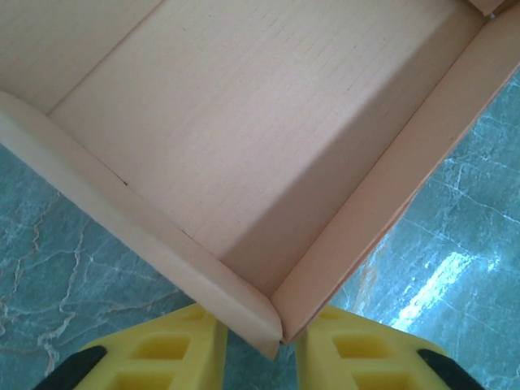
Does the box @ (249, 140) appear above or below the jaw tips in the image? above
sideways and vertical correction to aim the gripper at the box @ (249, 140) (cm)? 0.4 centimeters left; 4.0 centimeters up
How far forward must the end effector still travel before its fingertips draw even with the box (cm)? 4.1 centimeters
